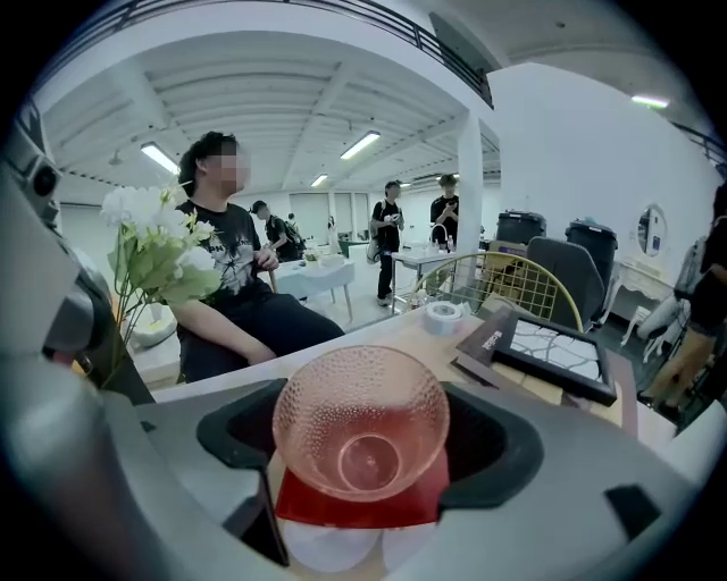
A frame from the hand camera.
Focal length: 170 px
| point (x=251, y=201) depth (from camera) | 4.23 m |
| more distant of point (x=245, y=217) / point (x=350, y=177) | point (x=350, y=177) |
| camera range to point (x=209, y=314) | 0.39 m |
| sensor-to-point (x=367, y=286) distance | 3.01 m |
